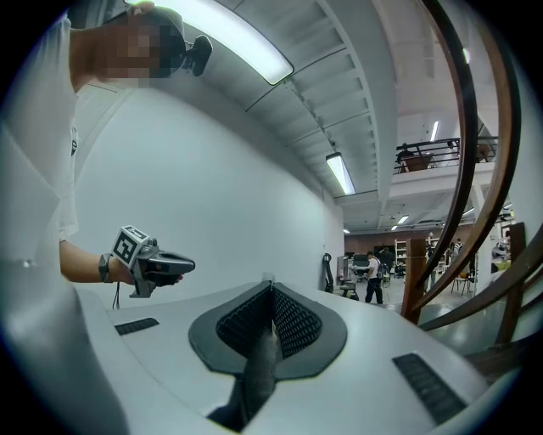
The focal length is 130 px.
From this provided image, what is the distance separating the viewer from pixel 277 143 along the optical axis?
57.92 inches

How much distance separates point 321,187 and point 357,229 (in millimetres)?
4203

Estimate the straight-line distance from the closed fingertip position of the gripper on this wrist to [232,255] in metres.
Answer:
0.858

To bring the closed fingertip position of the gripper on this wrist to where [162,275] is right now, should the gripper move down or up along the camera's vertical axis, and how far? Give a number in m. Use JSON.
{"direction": "down", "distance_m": 0.095}

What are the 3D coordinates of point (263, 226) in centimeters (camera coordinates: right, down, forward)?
(-8.2, 7.5, 115.9)

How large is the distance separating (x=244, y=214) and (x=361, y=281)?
20.065 feet

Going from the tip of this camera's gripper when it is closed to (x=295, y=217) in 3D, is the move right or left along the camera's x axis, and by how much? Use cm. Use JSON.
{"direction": "right", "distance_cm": 30.2}

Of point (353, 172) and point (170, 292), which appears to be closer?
point (170, 292)

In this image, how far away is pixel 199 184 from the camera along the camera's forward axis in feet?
2.468

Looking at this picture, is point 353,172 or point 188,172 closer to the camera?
point 188,172

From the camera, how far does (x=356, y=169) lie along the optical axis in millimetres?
1952

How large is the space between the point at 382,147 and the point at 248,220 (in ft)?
5.676

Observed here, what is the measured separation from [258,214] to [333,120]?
4.415ft

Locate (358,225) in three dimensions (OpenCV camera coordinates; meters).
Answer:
(3.776, 0.321, 5.001)

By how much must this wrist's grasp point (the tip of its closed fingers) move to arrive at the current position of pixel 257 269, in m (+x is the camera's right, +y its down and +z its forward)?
(-0.122, 0.390, 0.945)

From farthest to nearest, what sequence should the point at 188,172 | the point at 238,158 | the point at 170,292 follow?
1. the point at 238,158
2. the point at 188,172
3. the point at 170,292

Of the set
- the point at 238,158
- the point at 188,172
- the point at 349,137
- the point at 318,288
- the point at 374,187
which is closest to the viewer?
the point at 188,172

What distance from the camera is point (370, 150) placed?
4.825 feet

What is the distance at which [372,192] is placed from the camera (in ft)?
8.573

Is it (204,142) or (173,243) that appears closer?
(173,243)

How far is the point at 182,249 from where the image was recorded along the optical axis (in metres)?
0.640

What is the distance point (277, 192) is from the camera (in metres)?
1.377

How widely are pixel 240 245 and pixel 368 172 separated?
250.4cm

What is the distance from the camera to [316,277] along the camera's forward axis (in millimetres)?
1960

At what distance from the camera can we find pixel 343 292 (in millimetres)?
1729

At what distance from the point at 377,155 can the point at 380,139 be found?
1.619ft

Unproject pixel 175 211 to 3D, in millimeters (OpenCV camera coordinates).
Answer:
(-556, -36, 628)
